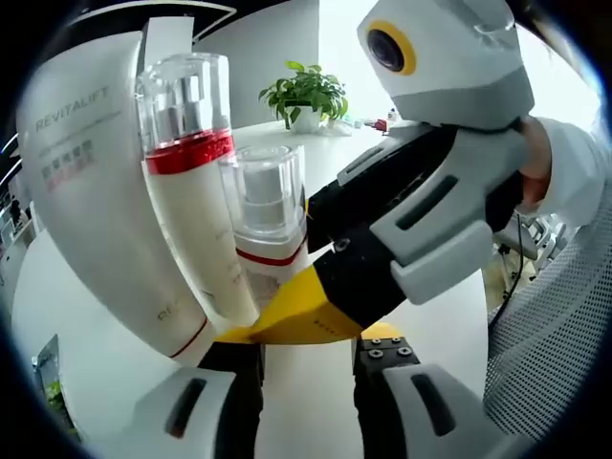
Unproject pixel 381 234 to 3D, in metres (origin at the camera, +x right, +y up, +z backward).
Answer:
(0.023, -0.001, -0.062)

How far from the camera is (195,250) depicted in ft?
0.28

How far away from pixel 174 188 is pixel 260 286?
0.198 feet

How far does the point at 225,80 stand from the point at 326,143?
604 mm

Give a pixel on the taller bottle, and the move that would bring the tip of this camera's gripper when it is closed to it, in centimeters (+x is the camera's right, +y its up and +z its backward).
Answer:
[186, 191], offset (-4.6, 6.6, 5.6)

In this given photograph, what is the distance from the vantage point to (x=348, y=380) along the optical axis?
102mm

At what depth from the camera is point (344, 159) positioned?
1.561 ft

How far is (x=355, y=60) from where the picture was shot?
5.505ft

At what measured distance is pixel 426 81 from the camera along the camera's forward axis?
0.05 metres

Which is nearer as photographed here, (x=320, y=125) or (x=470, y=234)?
(x=470, y=234)

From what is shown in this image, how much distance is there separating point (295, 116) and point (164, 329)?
861 millimetres

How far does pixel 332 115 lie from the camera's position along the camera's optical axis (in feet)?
2.68

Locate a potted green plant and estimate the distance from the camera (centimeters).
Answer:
(304,95), 70.0 centimeters

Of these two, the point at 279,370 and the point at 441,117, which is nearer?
the point at 441,117

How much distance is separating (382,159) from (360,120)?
5.006ft

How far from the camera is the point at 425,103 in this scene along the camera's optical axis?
0.222ft

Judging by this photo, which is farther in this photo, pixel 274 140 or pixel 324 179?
pixel 274 140

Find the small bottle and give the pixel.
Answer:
(268, 220)

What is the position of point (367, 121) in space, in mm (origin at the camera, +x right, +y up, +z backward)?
(434, 808, -1314)

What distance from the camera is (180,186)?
67 mm
